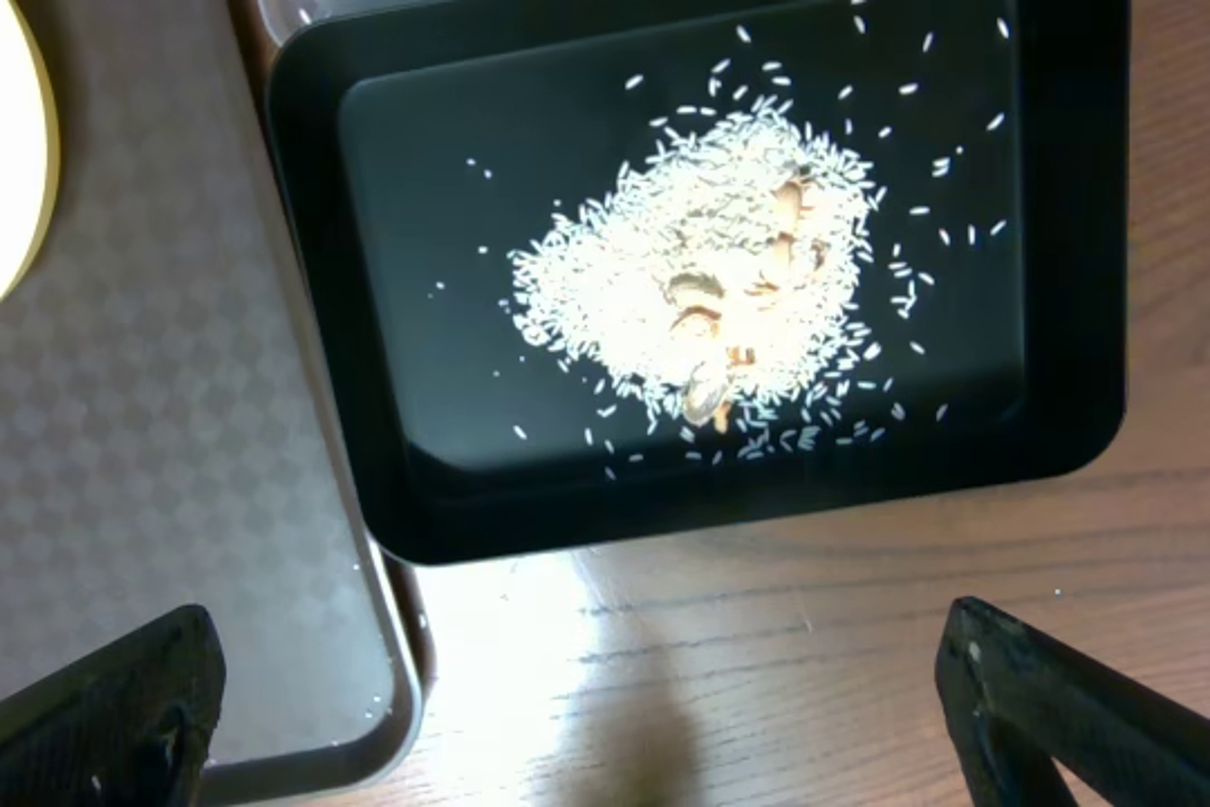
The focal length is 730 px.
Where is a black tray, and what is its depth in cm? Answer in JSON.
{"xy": [424, 88], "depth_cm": 26.7}
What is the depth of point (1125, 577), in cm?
31.2
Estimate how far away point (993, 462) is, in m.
0.280
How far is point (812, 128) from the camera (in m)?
0.268
